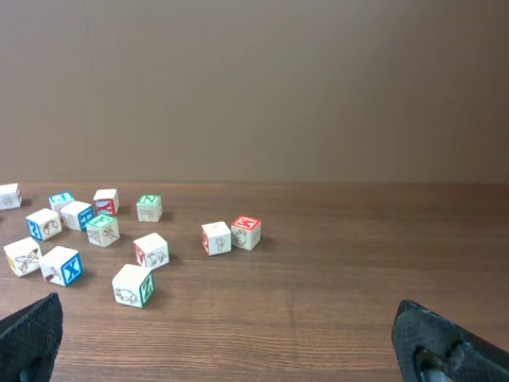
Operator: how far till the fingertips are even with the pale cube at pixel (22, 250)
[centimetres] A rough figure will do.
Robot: 25 cm
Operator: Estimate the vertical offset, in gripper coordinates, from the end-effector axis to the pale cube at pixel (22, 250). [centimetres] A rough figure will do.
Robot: 15 cm down
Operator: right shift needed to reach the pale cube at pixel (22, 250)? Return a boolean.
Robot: false
